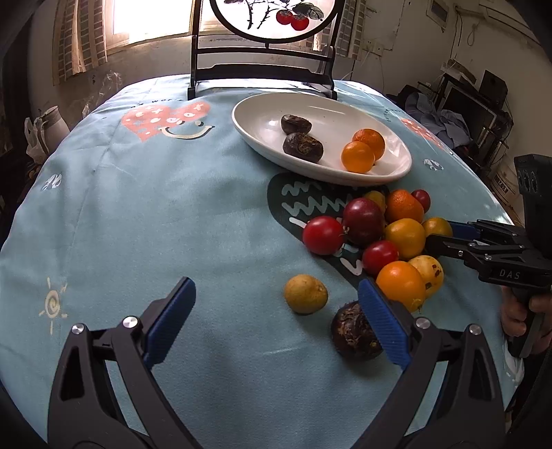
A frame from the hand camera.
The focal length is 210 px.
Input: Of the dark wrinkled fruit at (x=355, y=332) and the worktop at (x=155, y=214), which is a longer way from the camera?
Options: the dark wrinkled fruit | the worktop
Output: the worktop
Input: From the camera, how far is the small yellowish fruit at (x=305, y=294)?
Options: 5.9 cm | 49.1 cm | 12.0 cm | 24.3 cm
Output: 12.0 cm
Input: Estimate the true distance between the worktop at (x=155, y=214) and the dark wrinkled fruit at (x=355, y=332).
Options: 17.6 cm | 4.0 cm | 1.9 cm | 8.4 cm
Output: 17.6 cm
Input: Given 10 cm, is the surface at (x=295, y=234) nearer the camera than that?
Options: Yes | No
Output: No
